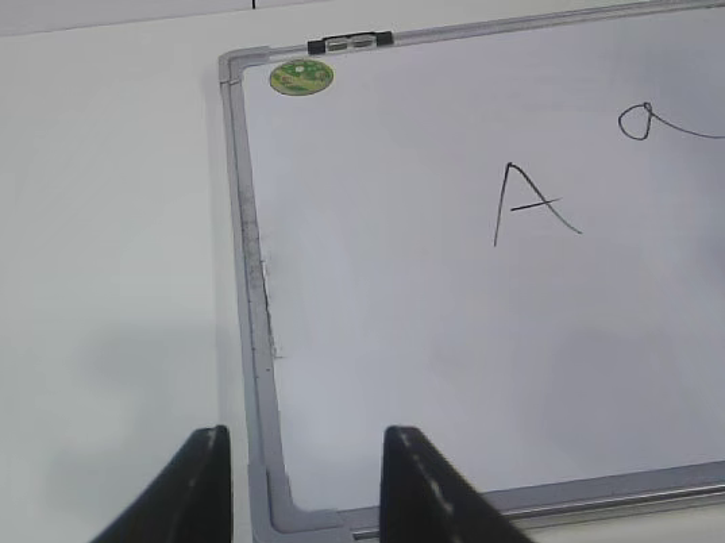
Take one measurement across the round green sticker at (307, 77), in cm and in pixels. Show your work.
True size: about 5.3 cm
Endpoints: (270, 77), (332, 77)
Size in pixels = 332 - 270 = 62 px
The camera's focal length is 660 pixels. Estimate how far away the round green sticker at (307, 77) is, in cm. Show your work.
Distance = focal length * true size / size in pixels = 660 * 5.3 / 62 = 56.4 cm
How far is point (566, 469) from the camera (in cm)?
32.4
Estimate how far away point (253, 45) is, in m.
0.623
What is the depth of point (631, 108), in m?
0.506
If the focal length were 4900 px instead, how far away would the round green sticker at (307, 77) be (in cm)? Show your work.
Distance = focal length * true size / size in pixels = 4900 * 5.3 / 62 = 418.9 cm
